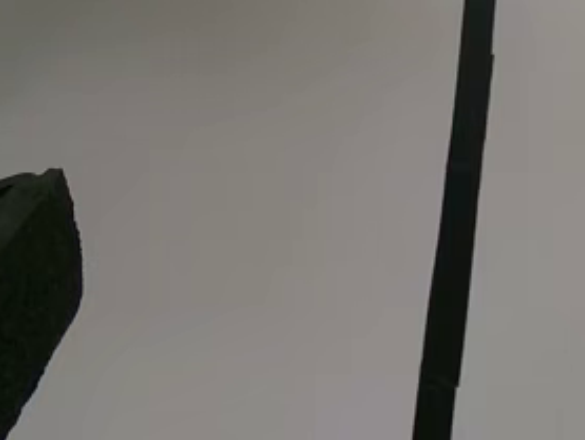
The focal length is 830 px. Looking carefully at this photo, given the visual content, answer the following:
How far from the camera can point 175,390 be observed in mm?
383

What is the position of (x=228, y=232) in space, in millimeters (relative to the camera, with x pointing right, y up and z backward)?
(-29, -5, -403)

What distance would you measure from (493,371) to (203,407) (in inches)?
5.32

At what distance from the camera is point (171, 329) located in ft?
1.28

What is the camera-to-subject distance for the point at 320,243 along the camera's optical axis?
1.330 feet

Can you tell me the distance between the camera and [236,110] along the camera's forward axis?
0.42 meters

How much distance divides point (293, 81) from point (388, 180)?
0.232ft

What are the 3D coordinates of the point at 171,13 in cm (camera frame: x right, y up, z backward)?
(-6.1, 10.6, -43.1)

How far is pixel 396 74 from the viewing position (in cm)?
43.2

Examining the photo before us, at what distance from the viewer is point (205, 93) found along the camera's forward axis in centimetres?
42.1

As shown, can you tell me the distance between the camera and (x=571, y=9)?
17.82 inches

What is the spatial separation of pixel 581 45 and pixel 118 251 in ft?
0.89

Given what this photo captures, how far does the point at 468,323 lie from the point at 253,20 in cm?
19.0

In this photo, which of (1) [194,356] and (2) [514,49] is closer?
(1) [194,356]

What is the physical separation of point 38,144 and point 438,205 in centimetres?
19.4

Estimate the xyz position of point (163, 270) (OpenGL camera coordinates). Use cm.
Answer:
(-5.8, -2.2, -39.7)

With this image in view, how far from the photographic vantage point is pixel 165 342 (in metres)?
0.39

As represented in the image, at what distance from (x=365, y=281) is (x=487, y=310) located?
6.2 cm

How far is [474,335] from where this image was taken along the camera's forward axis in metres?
0.40

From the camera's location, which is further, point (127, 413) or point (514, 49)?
point (514, 49)
